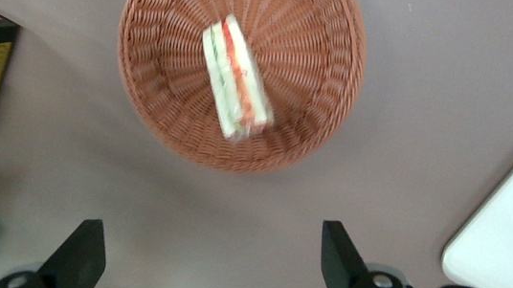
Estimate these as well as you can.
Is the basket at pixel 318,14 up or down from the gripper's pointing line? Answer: Up
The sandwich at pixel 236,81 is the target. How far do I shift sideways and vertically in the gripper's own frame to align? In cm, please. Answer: Right by 0.6 cm / up by 3.8 cm
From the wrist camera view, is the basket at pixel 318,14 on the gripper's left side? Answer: No
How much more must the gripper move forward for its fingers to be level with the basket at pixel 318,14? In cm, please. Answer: 31.4 cm
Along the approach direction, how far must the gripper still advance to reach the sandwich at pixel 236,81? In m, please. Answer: 0.252 m
